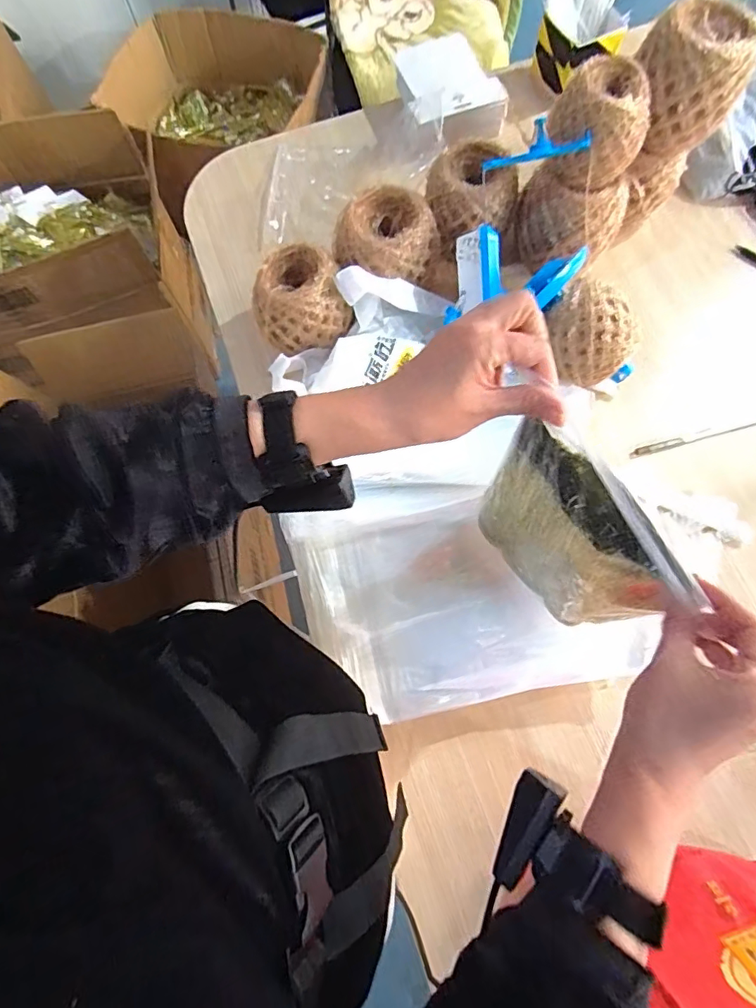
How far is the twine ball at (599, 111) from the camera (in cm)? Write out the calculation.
Edges: (599, 55), (598, 191)
Actual size ≈ 17.7 cm
Apparent size = √((599 − 598)² + (191 − 55)²) = 136 px
Focal length ≈ 520 px
Depth = focal length × actual size / apparent size = 520 × 17.7 / 136 = 67.7 cm
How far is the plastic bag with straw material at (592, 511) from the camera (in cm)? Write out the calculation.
Edges: (536, 420), (696, 610)
Actual size ≈ 21.8 cm
Apparent size = √((696 − 536)² + (610 − 420)²) = 248 px
Depth = focal length × actual size / apparent size = 520 × 21.8 / 248 = 45.7 cm
